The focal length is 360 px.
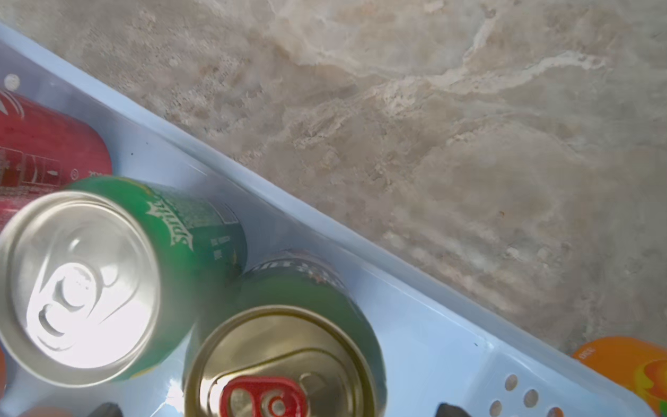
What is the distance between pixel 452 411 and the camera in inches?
3.70

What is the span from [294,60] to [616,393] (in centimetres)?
20.2

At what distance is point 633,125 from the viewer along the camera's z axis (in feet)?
0.74

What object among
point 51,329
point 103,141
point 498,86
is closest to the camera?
point 51,329

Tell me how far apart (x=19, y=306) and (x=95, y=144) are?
0.391ft

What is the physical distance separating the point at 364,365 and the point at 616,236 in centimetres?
19.3

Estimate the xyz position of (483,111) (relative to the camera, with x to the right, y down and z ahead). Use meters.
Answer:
(0.083, -0.051, 0.222)

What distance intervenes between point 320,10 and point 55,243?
187mm

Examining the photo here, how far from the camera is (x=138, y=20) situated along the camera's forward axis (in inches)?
8.33

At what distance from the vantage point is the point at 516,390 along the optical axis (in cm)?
19.1

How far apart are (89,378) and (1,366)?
175 mm

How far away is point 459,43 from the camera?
0.729 feet

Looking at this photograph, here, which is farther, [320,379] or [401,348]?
[401,348]

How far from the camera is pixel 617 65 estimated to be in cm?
22.7

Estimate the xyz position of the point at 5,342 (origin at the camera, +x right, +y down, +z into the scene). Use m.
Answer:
(-0.102, 0.039, 0.095)

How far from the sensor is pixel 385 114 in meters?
0.22

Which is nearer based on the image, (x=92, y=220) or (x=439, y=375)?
(x=92, y=220)

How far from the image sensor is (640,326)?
8.90 inches

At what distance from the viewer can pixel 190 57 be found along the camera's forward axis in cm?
21.3

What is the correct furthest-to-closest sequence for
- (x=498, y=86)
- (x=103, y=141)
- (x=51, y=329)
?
1. (x=498, y=86)
2. (x=103, y=141)
3. (x=51, y=329)

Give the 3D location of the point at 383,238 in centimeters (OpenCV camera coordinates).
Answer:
(2.7, 1.7, 21.8)

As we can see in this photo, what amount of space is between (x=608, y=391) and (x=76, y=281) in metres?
0.18

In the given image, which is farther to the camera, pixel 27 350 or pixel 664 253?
pixel 664 253
